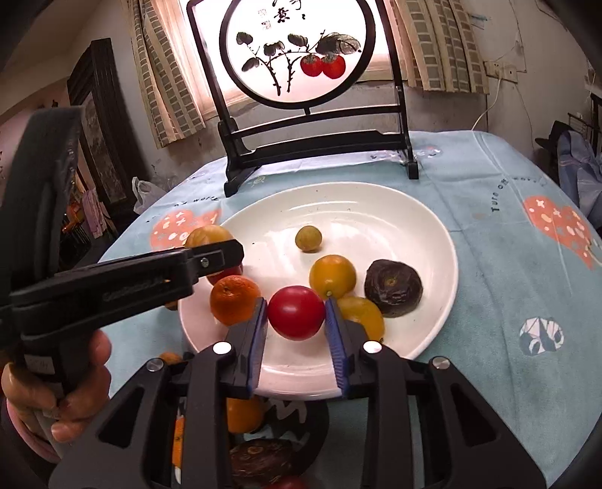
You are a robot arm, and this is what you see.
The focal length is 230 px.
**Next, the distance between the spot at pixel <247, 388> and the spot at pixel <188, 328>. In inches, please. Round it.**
Close to 5 in.

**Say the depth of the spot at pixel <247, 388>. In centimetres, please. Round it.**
It's roughly 6 cm from the lens.

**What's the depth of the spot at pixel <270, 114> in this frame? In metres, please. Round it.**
Close to 0.96 m.

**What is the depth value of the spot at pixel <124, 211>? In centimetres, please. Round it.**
Roughly 133 cm.

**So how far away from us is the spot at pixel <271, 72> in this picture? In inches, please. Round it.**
I'd estimate 13 in.

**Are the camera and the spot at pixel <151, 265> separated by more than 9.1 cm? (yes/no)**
No.

